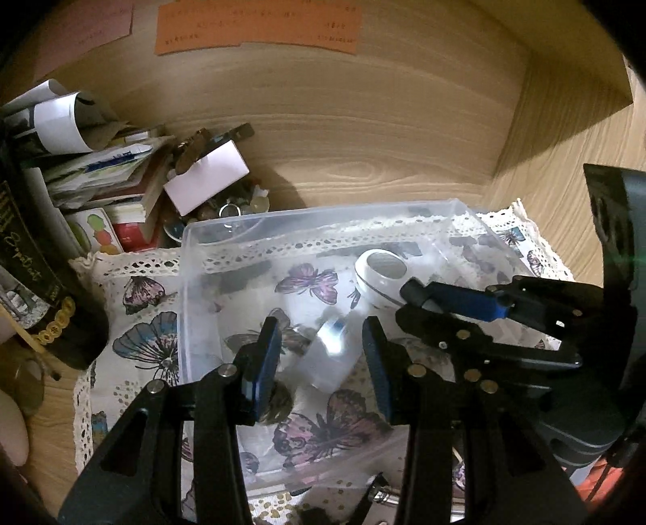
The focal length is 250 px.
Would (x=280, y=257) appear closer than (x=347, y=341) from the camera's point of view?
No

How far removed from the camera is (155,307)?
16.8 centimetres

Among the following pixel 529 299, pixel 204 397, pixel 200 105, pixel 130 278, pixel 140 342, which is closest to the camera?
pixel 204 397

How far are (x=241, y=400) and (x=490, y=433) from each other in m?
0.078

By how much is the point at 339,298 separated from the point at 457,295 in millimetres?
105

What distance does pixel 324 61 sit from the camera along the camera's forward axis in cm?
19.7

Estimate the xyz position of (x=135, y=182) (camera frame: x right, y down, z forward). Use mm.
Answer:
(-132, -55, 132)

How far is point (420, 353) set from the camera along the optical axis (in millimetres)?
181

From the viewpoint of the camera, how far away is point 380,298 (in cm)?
19.5

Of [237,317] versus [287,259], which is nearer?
[237,317]

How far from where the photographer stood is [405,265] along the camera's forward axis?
20.0 cm

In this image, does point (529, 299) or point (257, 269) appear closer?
point (529, 299)

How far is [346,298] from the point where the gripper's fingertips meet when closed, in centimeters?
8.8

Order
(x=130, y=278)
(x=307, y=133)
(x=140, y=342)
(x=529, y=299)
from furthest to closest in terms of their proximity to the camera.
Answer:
(x=307, y=133)
(x=130, y=278)
(x=140, y=342)
(x=529, y=299)

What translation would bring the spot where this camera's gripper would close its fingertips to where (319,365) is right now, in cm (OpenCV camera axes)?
(-0.2, 3.8, 3.1)

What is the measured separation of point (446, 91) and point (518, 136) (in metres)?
0.181

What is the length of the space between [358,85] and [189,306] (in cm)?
26.8

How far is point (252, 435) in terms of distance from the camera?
0.407ft

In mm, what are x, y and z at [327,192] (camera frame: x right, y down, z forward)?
(6, -89, 317)

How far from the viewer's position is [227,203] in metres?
0.212

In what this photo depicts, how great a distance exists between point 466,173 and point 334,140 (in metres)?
0.252

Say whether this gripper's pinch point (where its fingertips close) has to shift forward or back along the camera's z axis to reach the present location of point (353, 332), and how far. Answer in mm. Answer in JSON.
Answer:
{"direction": "forward", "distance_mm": 56}

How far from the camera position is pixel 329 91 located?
8.78 inches

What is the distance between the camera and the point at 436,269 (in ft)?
0.854

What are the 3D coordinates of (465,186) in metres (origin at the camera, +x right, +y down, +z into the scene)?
(0.256, -0.133, 0.379)

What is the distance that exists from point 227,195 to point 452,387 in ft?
0.741

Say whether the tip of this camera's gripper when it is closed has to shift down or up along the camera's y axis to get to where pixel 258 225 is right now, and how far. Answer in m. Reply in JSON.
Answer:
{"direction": "up", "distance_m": 0.061}
